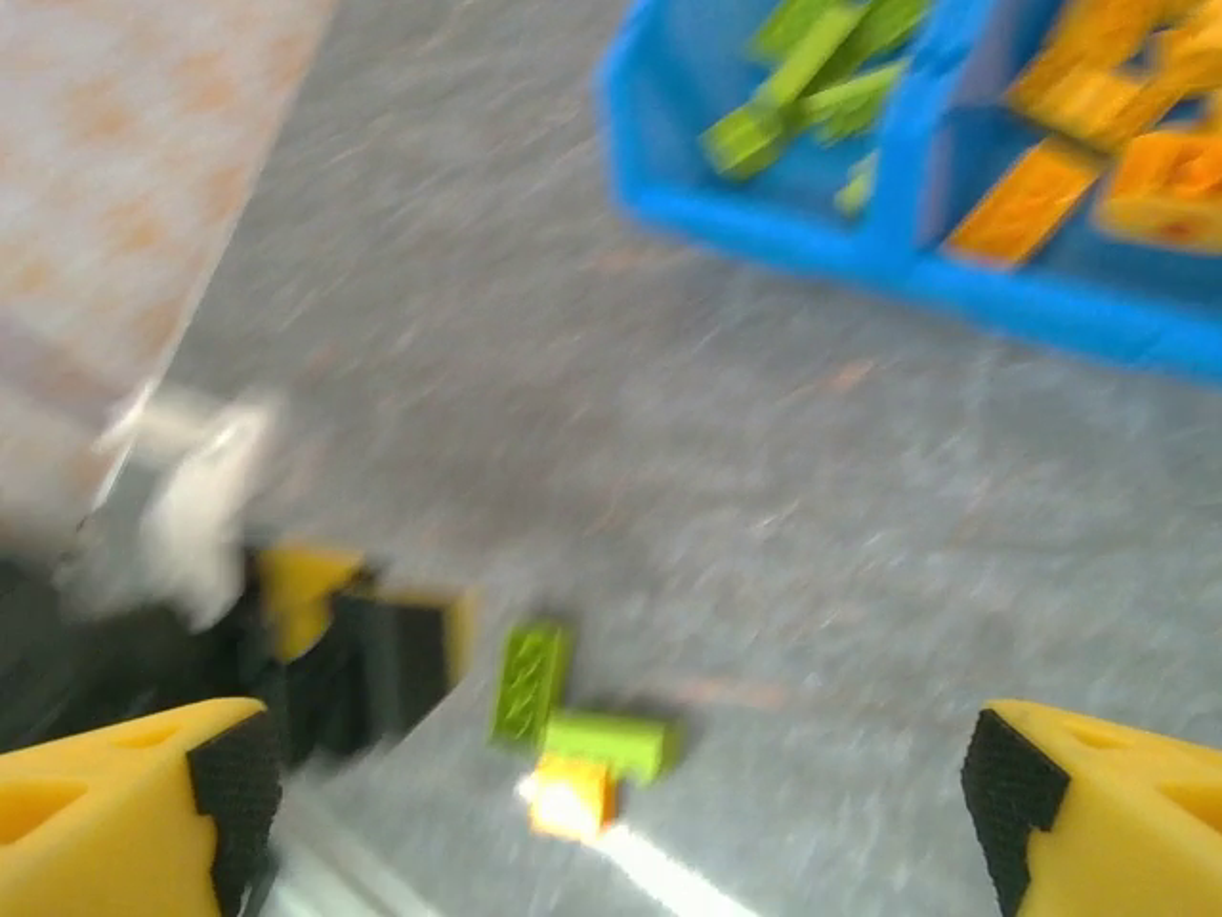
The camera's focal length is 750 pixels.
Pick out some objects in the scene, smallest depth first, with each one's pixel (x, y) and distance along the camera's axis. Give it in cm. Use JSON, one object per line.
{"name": "orange toy block", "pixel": [1165, 188], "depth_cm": 31.2}
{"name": "orange toy block", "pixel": [1045, 186], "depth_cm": 34.7}
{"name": "green toy block", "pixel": [640, 749], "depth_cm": 35.8}
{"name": "orange toy block", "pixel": [573, 799], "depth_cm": 38.0}
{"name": "green toy block", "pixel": [854, 197], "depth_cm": 38.3}
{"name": "green toy block", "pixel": [848, 107], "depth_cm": 39.4}
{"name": "blue plastic bin", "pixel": [674, 67], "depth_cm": 39.9}
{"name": "green toy block", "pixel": [800, 67], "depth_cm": 40.5}
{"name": "green toy block", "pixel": [537, 656], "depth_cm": 41.0}
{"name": "green toy block", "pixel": [749, 140], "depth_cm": 42.2}

